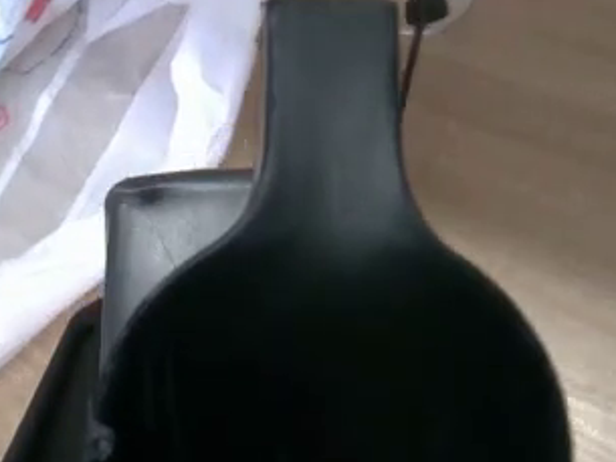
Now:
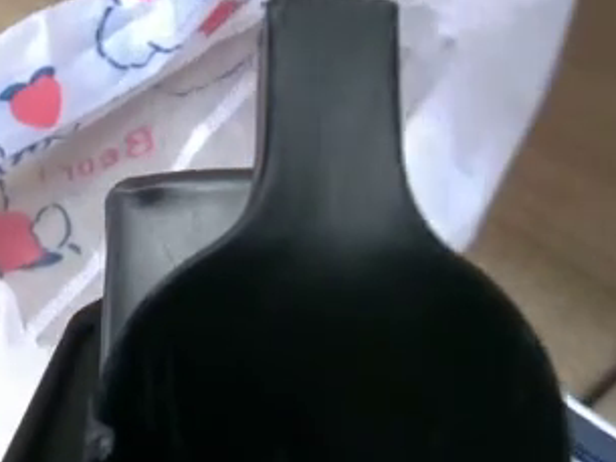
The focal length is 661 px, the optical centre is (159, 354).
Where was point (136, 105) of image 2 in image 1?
out of view
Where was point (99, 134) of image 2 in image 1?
out of view
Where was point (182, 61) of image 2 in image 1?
[20, 46]
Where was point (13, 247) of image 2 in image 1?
out of view
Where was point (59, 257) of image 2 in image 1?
out of view
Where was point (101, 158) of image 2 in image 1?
out of view
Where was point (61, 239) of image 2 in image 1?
out of view
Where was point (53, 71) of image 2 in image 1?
out of view
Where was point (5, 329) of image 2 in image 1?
out of view
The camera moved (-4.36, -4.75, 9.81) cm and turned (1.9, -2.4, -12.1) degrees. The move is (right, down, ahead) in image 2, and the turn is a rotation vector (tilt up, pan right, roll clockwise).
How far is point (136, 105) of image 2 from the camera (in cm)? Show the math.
Match in image 1: out of view, so can't triangulate
Depth ≈ 34.4 cm
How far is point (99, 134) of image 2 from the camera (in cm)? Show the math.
Match in image 1: out of view, so can't triangulate
Depth ≈ 34.6 cm
